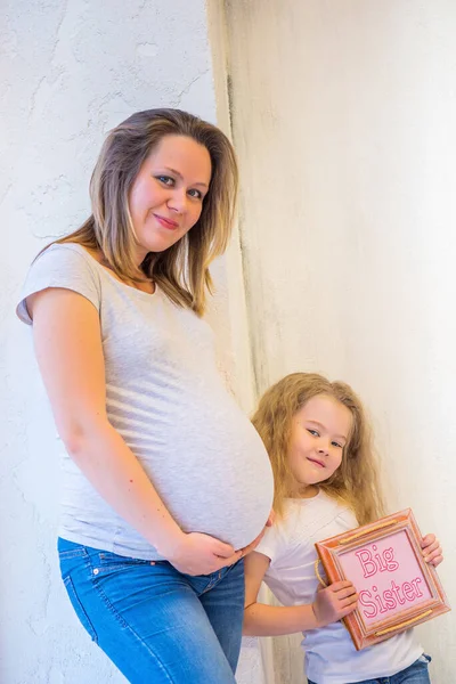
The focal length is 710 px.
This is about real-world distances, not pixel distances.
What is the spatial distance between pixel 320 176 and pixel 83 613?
1.50 meters

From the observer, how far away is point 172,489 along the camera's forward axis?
118 cm

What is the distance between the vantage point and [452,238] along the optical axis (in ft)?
6.96

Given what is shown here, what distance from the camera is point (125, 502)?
1086 millimetres

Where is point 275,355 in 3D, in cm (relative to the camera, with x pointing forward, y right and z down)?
(216, 14, 4)

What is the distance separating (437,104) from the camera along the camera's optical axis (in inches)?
84.6

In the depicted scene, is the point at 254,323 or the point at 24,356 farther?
the point at 254,323

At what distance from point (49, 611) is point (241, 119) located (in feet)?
4.90

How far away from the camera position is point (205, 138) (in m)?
1.38

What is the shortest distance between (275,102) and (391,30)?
1.36ft

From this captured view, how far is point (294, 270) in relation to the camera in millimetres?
2178

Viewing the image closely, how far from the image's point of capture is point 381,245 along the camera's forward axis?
84.8 inches

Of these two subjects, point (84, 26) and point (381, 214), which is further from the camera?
point (381, 214)

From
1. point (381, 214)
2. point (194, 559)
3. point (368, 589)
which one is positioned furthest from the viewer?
point (381, 214)

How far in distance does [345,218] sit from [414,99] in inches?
16.2

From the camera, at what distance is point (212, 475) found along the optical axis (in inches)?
47.2

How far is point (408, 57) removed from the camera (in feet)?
7.12

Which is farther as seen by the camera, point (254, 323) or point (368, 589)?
point (254, 323)

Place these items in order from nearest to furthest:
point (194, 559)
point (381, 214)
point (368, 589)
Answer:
1. point (194, 559)
2. point (368, 589)
3. point (381, 214)

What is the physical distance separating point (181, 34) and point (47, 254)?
0.85m

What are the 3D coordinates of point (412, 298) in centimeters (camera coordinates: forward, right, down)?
(213, 55, -13)

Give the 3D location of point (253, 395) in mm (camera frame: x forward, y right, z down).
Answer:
(2111, 76, 157)

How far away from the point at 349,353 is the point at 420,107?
2.55 feet
